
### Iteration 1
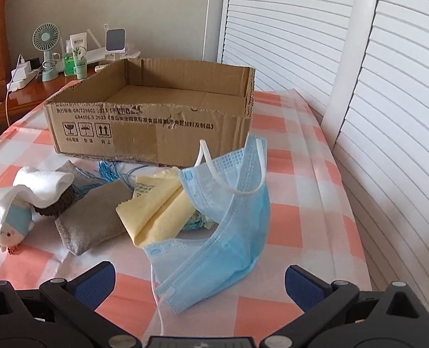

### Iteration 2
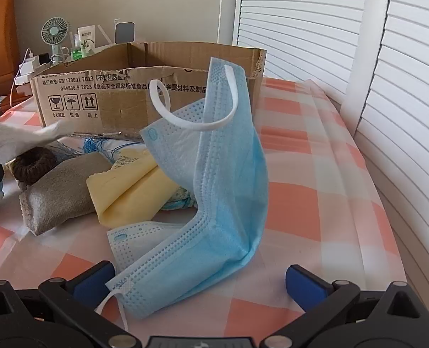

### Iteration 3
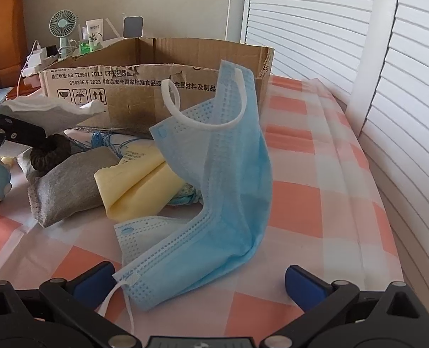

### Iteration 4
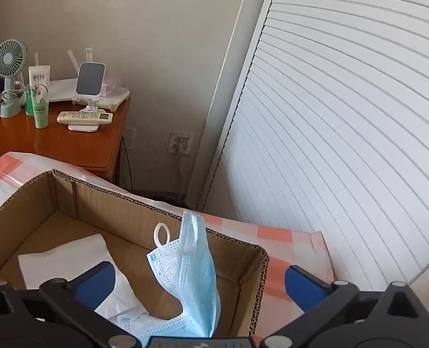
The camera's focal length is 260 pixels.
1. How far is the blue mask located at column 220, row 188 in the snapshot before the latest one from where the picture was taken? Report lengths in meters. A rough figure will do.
0.13 meters
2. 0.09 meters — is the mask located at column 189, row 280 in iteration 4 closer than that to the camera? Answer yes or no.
no
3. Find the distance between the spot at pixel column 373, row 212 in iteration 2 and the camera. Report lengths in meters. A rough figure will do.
0.20 meters
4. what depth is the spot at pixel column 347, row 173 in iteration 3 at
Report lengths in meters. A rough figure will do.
0.25 meters
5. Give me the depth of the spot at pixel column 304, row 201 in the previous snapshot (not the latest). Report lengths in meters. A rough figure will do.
0.21 meters
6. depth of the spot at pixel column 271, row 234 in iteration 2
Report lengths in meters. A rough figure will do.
0.17 meters
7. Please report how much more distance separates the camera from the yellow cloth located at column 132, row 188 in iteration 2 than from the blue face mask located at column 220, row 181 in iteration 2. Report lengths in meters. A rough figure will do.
0.05 meters
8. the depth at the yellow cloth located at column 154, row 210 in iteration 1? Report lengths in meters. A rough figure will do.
0.22 meters
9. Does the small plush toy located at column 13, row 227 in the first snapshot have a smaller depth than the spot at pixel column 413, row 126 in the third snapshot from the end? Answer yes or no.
yes
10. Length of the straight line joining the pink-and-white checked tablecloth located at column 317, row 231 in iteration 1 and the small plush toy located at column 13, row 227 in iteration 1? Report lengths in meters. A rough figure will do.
0.29 meters
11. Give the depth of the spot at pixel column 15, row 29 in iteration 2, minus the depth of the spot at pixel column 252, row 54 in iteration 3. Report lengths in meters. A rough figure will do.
0.24 meters
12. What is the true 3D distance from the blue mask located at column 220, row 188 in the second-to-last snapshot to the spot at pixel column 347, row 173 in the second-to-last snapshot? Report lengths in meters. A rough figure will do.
0.17 meters
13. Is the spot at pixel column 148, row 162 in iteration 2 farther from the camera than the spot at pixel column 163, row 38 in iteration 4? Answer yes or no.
no
